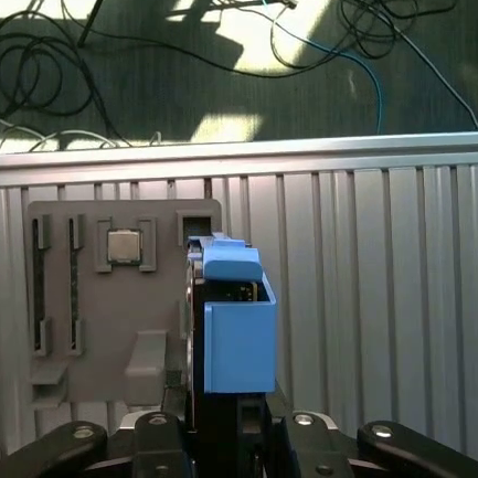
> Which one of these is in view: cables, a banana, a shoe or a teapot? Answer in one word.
Cables
> Determine whether the CPU chip @ (124, 247) is wider than 1 cm. Answer yes or no.
Yes.
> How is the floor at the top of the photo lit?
Bright patches among dark shadows
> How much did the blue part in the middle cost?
Can't tell from the photo
